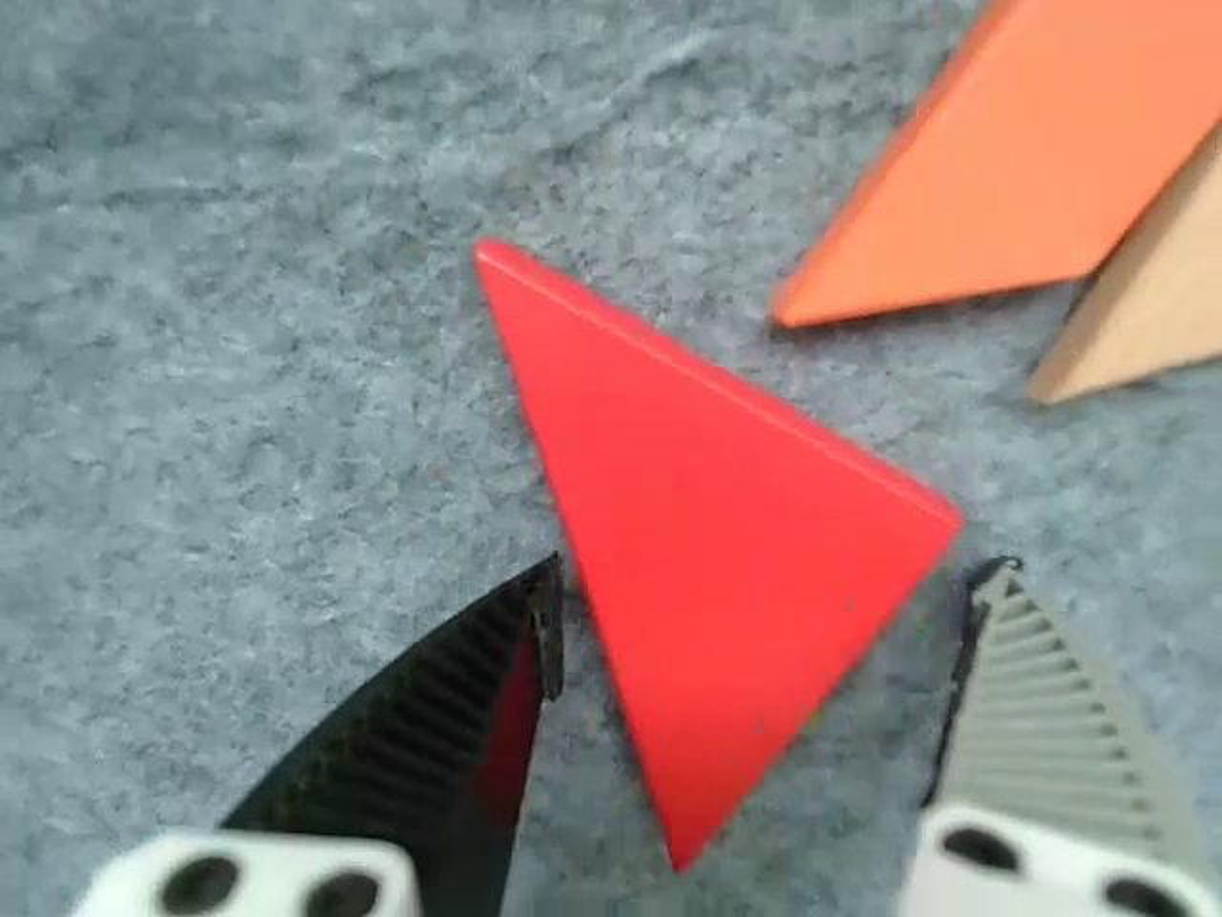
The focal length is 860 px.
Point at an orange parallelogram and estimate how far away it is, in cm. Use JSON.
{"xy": [1072, 106], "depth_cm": 8.9}
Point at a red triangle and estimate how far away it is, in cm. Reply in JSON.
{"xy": [749, 549], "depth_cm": 10.7}
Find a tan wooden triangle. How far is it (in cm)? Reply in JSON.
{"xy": [1148, 319], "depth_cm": 9.6}
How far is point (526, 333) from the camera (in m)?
0.099
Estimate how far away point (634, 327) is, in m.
0.102
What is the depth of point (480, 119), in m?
0.099
